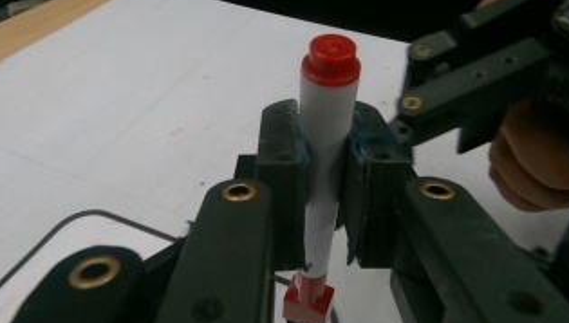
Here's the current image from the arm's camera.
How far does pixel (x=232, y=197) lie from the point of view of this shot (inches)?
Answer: roughly 3.0 inches
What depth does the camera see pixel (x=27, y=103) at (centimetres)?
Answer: roughly 29.7 centimetres
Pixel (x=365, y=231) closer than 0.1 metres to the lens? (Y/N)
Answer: Y
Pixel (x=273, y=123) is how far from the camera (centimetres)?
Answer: roughly 9.7 centimetres
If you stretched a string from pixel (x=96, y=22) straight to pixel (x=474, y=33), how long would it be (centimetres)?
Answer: roughly 36.7 centimetres
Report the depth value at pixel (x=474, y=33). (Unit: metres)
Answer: roughly 0.151 metres
